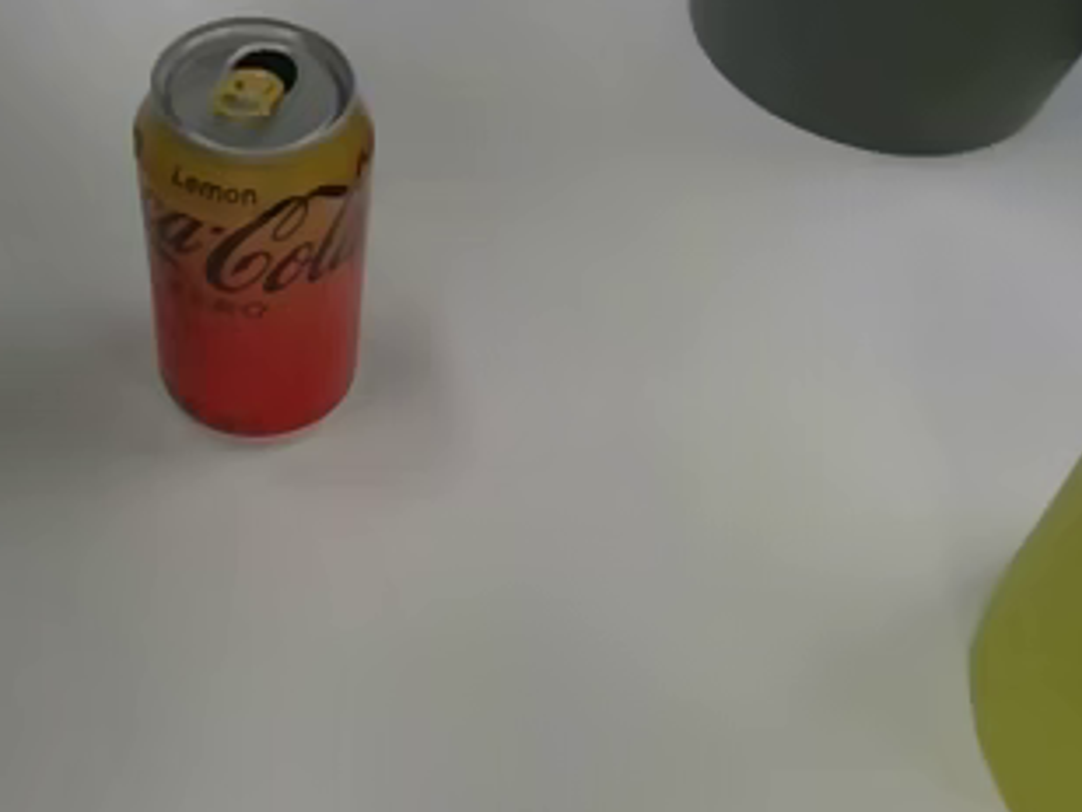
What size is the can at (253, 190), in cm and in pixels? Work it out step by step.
Physical size ≈ 12.8 cm
Edge pixels: (253, 19), (253, 432)
Size in the image = 432 - 19 = 413 px
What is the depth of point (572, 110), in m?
0.555
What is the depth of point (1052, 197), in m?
0.543
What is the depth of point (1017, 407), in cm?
48.3
